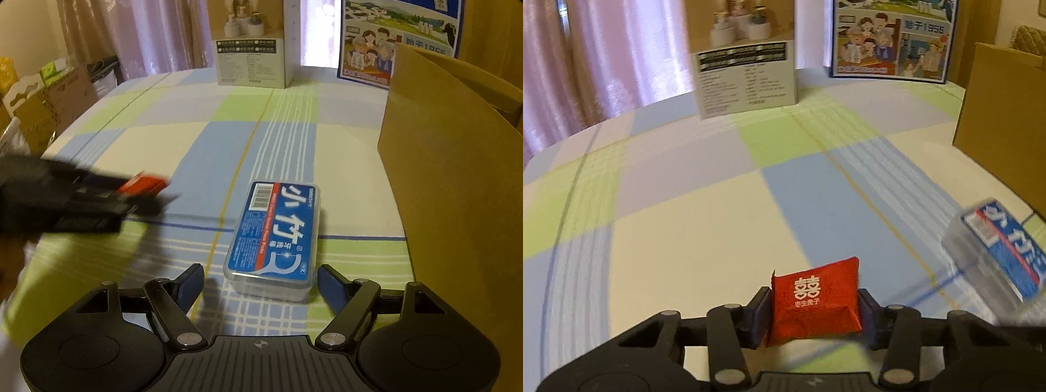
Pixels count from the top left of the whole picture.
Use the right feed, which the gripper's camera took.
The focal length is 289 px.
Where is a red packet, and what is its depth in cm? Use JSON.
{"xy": [816, 301], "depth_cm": 13.4}
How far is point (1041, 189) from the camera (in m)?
0.21
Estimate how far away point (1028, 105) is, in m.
0.19
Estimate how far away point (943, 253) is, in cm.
19.4
